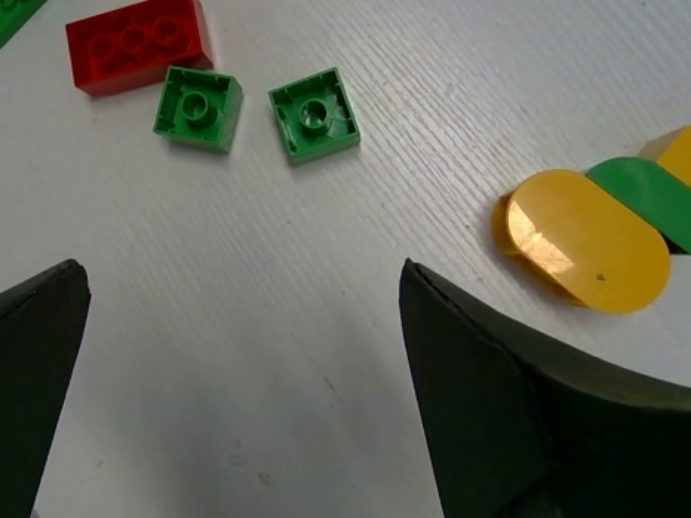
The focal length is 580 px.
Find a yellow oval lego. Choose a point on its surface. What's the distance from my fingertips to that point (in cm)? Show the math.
Where the fingertips would meet: at (242, 275), depth ≈ 14.9 cm
Yellow oval lego: at (604, 260), depth ≈ 21.7 cm
Ahead = object depth - fingertip depth = 21.7 - 14.9 = 6.8 cm
Right of the fingertips ≈ 13.3 cm
Down from the fingertips ≈ 0.2 cm
Total distance = sqrt(ahead^2 + right^2 + down^2) = sqrt(6.8^2 + 13.3^2 + 0.2^2) = 14.9 cm
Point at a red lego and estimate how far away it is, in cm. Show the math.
Position in the image: (123, 49)
Edges: (72, 62), (205, 26)
Apparent span = sqrt((205 - 72)^2 + (62 - 26)^2) = 138 px
Real span ≈ 6.6 cm
Depth = focal length * real span / apparent span = 580 * 6.6 / 138 = 27.7 cm
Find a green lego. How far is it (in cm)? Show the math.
Position in the image: (318, 126)
Edges: (301, 80), (327, 155)
Apparent span = sqrt((327 - 301)^2 + (155 - 80)^2) = 79 px
Real span ≈ 3.4 cm
Depth = focal length * real span / apparent span = 580 * 3.4 / 79 = 25.0 cm
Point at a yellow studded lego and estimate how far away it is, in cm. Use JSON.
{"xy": [690, 153], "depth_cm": 21.5}
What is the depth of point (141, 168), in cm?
28.7
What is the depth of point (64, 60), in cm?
29.9
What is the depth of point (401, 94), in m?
0.27
